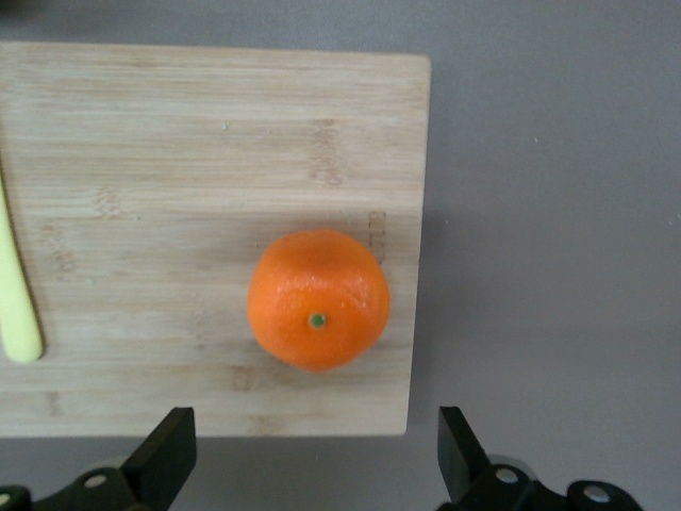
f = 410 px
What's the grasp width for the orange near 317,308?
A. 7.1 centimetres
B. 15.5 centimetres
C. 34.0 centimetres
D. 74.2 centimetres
A
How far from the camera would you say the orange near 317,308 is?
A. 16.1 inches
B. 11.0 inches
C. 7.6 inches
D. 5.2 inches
C
